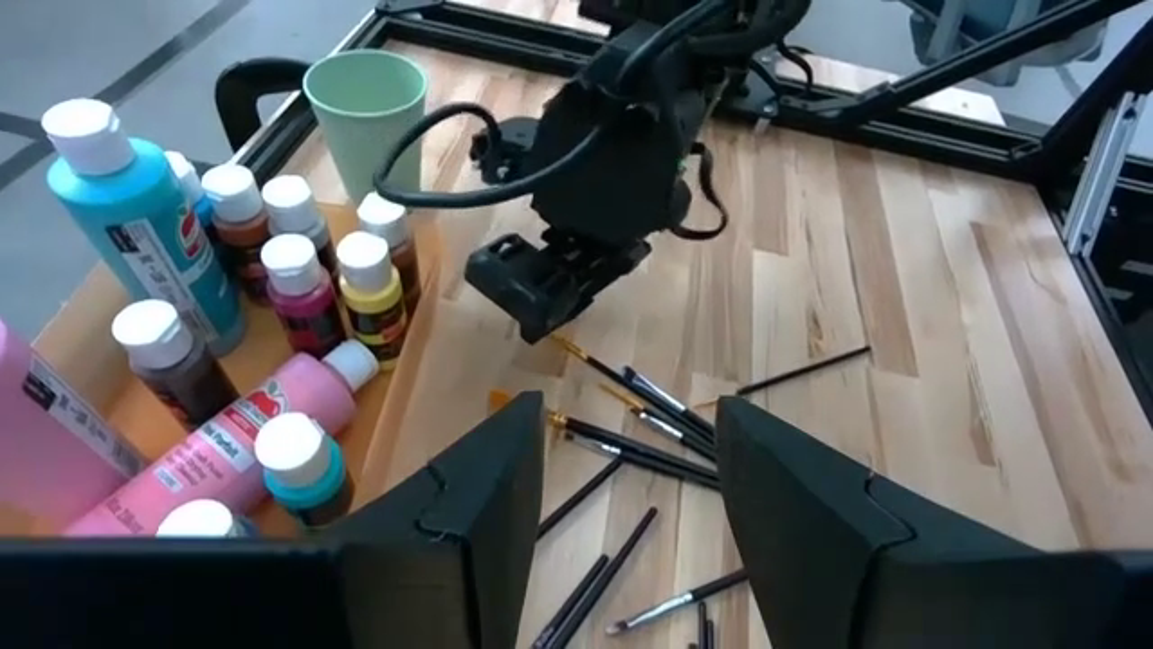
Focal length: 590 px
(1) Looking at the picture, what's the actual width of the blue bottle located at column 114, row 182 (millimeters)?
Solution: 49 millimetres
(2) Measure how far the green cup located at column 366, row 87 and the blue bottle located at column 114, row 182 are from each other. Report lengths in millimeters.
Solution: 213 millimetres
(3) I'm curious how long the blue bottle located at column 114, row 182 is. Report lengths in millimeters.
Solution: 161 millimetres
